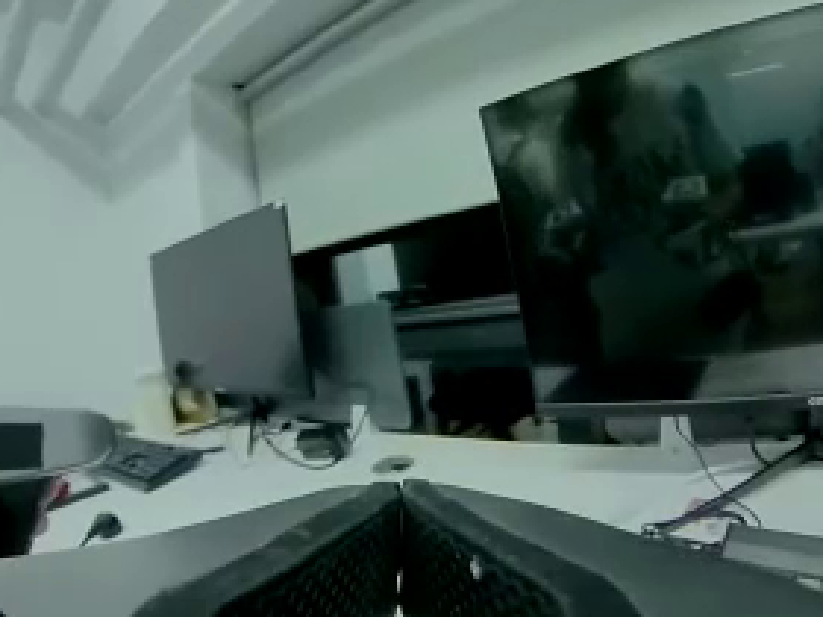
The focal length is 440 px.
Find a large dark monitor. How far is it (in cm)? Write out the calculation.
Position in the image: (218, 286)
Edge pixels: (215, 228), (240, 393)
Size in pixels = sqrt((240 - 215)**2 + (393 - 228)**2) = 167 px
Actual size ~ 35.4 cm
Depth = focal length * actual size / size in pixels = 440 * 35.4 / 167 = 93.3 cm
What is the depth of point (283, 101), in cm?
128.1
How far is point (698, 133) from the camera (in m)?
0.348
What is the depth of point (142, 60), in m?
1.365
